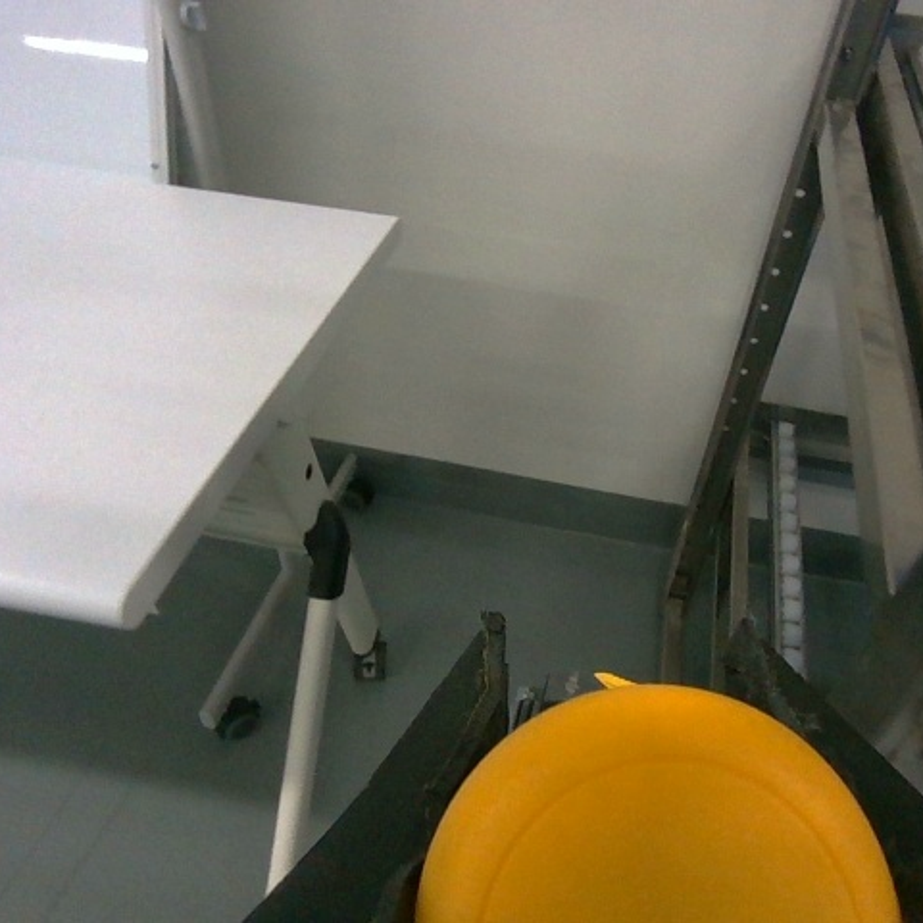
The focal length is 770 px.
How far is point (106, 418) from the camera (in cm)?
50.5
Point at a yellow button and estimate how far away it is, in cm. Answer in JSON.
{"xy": [641, 802], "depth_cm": 6.5}
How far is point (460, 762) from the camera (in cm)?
7.0
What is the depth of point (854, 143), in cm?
71.7
